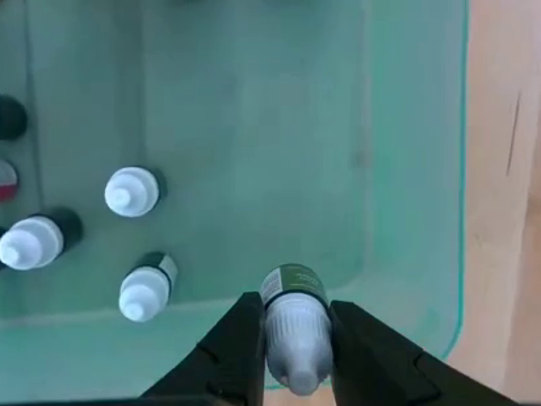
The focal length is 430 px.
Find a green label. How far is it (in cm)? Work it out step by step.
Pixel: (292, 276)
Endpoints: (261, 284), (322, 284)
Size in pixels = 322 - 261 = 61 px
Real size ≈ 1.8 cm
Distance = focal length * real size / size in pixels = 430 * 1.8 / 61 = 12.7 cm
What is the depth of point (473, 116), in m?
0.20
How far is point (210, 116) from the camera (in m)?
0.18
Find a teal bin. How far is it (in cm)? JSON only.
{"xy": [282, 100], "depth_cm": 18.3}
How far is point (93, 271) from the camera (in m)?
0.19
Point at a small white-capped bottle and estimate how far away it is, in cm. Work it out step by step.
Pixel: (149, 281)
Endpoints: (127, 276), (170, 297)
Size in pixels = sqrt((170 - 127)^2 + (297 - 276)^2) = 48 px
Real size ≈ 1.8 cm
Distance = focal length * real size / size in pixels = 430 * 1.8 / 48 = 16.1 cm
